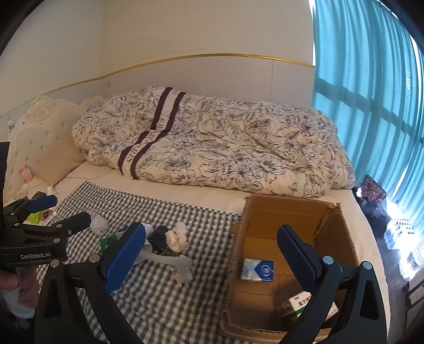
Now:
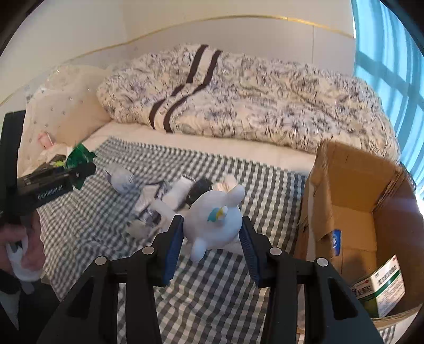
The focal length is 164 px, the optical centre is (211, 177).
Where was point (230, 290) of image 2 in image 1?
[184, 308]
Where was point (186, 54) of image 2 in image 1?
[151, 99]
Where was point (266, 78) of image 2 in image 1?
[222, 121]
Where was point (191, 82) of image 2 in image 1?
[154, 128]
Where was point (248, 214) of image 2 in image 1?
[196, 253]
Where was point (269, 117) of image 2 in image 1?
[219, 165]
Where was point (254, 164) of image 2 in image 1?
[203, 210]
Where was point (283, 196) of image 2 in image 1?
[226, 236]
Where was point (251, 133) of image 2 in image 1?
[203, 181]
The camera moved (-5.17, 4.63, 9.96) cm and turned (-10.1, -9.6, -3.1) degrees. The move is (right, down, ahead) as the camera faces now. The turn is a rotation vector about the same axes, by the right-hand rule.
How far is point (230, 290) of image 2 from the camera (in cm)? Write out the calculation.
Same point in image 1: (184, 308)
Lens distortion: too large to triangulate
Depth by eye ≈ 21.0 cm
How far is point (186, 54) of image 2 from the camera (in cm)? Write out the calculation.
Same point in image 1: (151, 99)
Lens distortion: too large to triangulate
Depth by eye ≈ 70.5 cm
